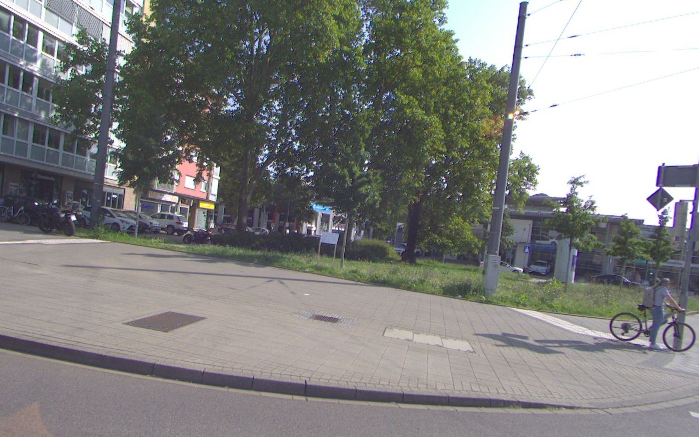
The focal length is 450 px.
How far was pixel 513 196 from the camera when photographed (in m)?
36.0

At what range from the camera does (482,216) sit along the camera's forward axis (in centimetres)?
3265

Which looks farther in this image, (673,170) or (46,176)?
(46,176)

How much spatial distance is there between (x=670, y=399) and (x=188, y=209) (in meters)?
47.2

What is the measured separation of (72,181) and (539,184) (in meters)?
36.0

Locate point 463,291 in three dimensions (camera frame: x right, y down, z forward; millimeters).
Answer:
(3685, 2297, 14785)

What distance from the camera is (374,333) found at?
798 centimetres

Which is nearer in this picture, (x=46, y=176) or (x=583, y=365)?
(x=583, y=365)

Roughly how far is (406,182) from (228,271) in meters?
16.3

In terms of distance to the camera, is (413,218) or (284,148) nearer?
(284,148)

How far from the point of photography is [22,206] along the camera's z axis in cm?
2249

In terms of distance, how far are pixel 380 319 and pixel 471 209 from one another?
2477 cm

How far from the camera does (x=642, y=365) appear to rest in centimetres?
860

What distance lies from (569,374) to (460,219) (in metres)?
29.4

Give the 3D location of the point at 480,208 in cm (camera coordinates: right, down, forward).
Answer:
(919, -60, 3257)

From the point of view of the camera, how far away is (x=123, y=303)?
23.9 ft

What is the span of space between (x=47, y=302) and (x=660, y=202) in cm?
1335

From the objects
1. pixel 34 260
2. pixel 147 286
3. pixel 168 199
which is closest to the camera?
pixel 147 286

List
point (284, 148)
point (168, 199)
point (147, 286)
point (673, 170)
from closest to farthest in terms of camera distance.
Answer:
point (147, 286)
point (673, 170)
point (284, 148)
point (168, 199)

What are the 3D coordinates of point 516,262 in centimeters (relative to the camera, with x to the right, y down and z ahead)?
(2125, 548, 5883)

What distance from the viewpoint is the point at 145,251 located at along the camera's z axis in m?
15.4

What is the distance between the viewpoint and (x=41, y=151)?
27.5 m

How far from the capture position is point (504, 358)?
7423 millimetres
